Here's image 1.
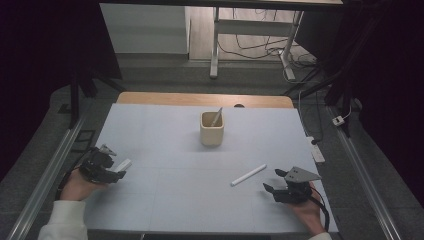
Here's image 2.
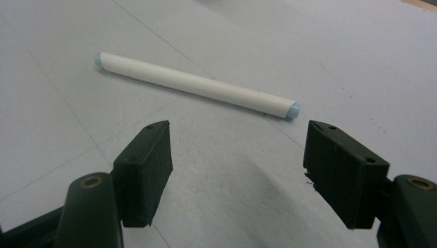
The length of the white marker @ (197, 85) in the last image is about 0.15 m.
